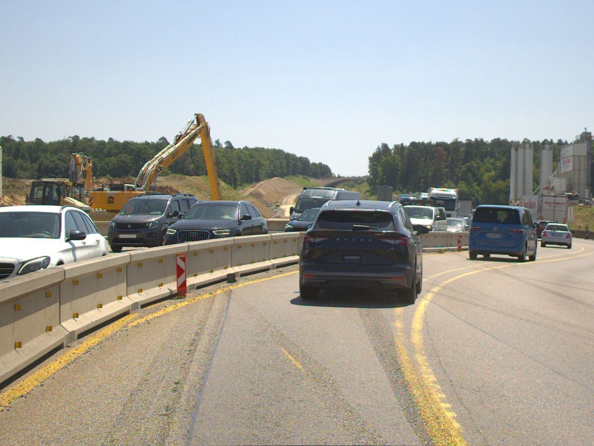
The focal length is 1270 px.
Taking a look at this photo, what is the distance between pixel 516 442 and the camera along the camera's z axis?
27.3 feet

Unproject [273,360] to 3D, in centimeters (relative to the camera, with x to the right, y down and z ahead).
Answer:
(-23, 131, 1226)

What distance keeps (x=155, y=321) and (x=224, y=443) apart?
815 centimetres

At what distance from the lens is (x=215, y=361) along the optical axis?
12.0 metres

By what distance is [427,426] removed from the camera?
886cm

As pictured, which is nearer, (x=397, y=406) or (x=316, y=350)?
(x=397, y=406)

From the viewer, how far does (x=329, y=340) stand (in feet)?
46.8

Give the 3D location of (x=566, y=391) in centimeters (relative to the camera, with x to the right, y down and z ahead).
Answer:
(230, 143, 1085)

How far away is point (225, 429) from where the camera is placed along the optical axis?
28.0ft

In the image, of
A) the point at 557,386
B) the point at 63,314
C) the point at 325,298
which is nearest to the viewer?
the point at 557,386

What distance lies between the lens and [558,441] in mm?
8354

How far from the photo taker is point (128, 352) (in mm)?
12745

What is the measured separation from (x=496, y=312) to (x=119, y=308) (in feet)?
20.1

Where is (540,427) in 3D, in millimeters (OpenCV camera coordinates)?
(1711, 1424, 8908)

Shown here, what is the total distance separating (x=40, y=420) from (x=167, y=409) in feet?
3.21

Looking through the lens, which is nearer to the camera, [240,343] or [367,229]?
[240,343]

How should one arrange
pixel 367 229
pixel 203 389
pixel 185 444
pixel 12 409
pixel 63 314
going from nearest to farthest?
1. pixel 185 444
2. pixel 12 409
3. pixel 203 389
4. pixel 63 314
5. pixel 367 229

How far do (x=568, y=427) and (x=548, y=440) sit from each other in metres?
0.59

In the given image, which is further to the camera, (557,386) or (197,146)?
(197,146)

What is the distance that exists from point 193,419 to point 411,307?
10.6m

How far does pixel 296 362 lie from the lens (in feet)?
40.1

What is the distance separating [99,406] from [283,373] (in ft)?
7.52

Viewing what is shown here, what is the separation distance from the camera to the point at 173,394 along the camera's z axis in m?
9.94
